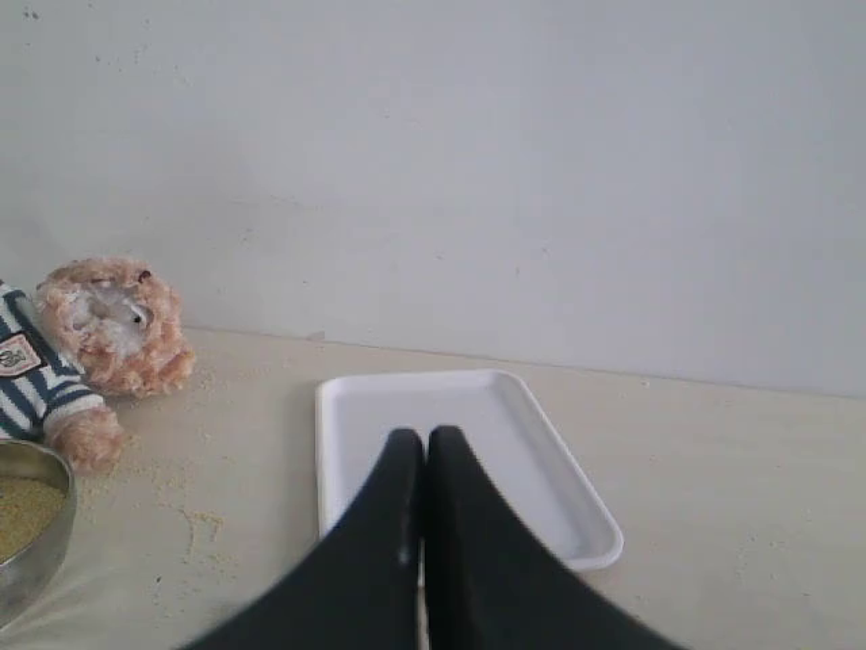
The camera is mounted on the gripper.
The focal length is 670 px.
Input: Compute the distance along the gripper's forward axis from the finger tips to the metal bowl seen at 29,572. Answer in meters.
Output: roughly 0.17 m
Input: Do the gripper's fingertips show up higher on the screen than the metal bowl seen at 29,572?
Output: yes
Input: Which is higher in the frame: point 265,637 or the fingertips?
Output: the fingertips
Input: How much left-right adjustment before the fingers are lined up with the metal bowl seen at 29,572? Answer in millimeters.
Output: left by 200 mm
